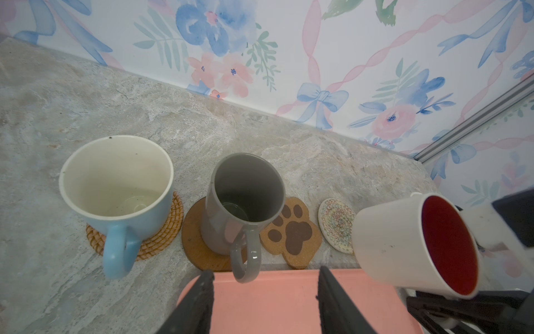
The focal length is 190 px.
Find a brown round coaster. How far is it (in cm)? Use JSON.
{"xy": [196, 245], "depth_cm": 25.1}
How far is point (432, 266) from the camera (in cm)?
16.5
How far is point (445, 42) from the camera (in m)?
0.428
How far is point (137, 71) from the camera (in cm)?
41.2
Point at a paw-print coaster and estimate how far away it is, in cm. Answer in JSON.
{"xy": [291, 231], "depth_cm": 32.1}
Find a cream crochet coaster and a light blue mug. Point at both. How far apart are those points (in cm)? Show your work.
Cream crochet coaster: pixel (335, 223), depth: about 36.8 cm
Light blue mug: pixel (116, 185), depth: about 21.7 cm
Offset across the image: about 32.3 cm
Depth offset = 36.8 - 21.7 = 15.1 cm
Total distance = sqrt(offset across the image^2 + depth offset^2) = sqrt(32.3^2 + 15.1^2) = 35.7 cm
